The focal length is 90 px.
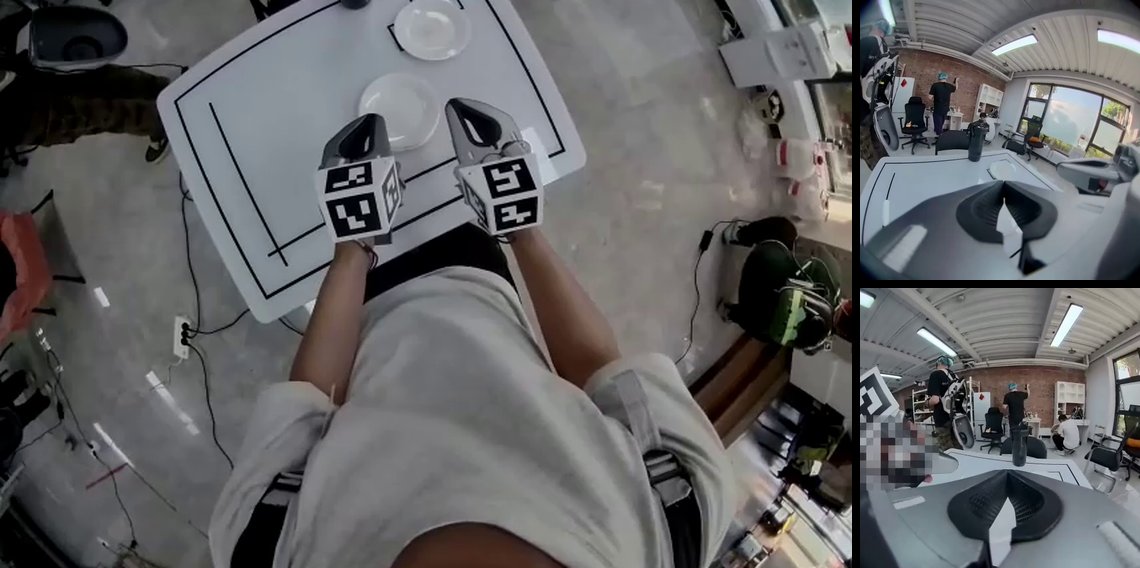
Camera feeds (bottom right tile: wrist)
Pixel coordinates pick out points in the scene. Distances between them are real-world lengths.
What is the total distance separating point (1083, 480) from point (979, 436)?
9.250 feet

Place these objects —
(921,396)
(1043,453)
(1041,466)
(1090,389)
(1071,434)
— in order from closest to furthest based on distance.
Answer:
(1041,466) → (1043,453) → (1071,434) → (1090,389) → (921,396)

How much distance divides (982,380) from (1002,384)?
764mm

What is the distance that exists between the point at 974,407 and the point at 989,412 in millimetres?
520

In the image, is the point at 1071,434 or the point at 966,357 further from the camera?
the point at 966,357

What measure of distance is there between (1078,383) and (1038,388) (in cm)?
152.9

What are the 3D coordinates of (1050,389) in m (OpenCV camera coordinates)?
(1.684, -1.274, 2.745)

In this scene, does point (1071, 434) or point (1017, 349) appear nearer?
point (1071, 434)

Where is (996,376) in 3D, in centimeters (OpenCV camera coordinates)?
(-15.2, -176.4, 299.9)

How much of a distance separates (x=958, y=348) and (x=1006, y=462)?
320.7 centimetres

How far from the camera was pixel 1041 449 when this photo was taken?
0.783 meters

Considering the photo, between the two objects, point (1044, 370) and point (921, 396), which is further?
point (921, 396)

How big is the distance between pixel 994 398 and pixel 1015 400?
4.728 feet

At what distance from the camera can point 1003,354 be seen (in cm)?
269.2

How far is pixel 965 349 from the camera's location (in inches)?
82.16

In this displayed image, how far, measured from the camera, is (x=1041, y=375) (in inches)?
106.65

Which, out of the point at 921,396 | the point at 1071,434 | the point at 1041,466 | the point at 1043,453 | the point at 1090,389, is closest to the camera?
the point at 1041,466

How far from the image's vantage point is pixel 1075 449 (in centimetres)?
197.6

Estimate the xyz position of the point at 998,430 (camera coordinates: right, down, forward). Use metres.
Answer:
(-0.034, 0.068, 2.506)

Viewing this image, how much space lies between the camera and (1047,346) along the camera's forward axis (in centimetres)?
195.4

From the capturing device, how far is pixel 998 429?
8.224ft

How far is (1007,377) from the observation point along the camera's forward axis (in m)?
2.942

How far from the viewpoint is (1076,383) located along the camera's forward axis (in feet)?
7.458
